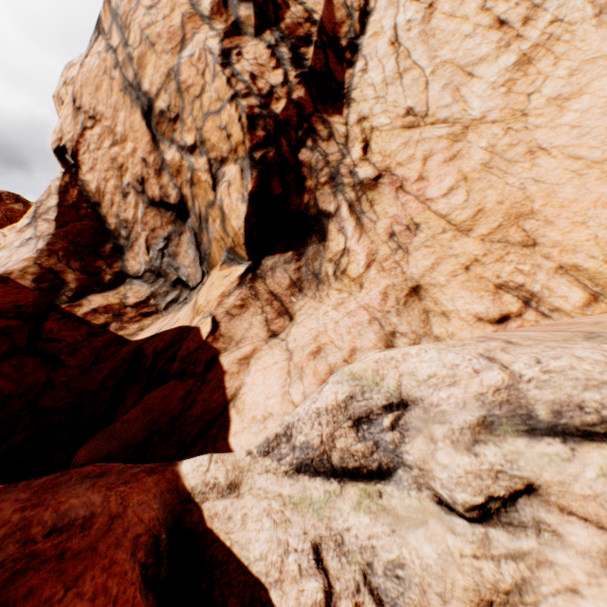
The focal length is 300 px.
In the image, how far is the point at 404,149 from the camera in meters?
10.5

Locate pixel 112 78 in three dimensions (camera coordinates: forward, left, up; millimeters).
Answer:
(13922, 8766, 10333)

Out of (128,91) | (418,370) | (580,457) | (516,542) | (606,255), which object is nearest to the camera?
(580,457)

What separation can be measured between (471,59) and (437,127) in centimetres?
311

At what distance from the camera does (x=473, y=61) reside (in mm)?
11086

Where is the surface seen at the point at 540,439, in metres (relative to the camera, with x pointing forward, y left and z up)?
(3.22, -2.51, -1.44)

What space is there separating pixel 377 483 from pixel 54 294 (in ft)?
44.8

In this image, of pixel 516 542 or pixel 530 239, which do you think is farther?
pixel 530 239

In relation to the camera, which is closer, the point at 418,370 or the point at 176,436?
the point at 418,370

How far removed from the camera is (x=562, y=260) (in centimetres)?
758

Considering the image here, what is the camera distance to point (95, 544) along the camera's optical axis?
10.2ft

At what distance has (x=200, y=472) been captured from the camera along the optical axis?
188 inches

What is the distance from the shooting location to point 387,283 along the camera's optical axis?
871 centimetres

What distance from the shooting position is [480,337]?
4793mm

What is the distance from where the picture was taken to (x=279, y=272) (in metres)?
10.7

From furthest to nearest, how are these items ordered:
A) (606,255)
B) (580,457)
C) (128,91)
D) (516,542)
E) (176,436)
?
(128,91) → (606,255) → (176,436) → (516,542) → (580,457)

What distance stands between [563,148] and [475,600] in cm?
1093

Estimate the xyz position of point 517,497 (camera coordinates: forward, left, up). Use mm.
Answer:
(3260, -2297, -2083)

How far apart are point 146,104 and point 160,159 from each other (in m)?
2.46

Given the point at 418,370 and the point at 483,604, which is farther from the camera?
the point at 418,370

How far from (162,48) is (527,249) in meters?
15.2

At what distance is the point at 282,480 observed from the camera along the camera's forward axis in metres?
4.79

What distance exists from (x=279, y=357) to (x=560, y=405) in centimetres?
563
